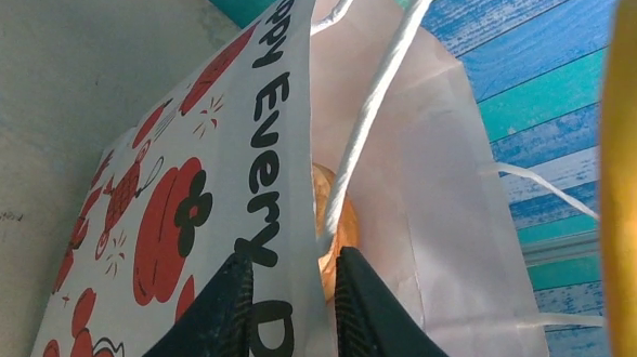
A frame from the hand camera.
### How far is the fingertip position from the bag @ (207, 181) (meters)? No need to be exact. Return JSON.
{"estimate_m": 0.06}

### How far is the fingertip position from the croissant (meters)? No need to be exact. Return JSON.
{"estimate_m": 0.14}

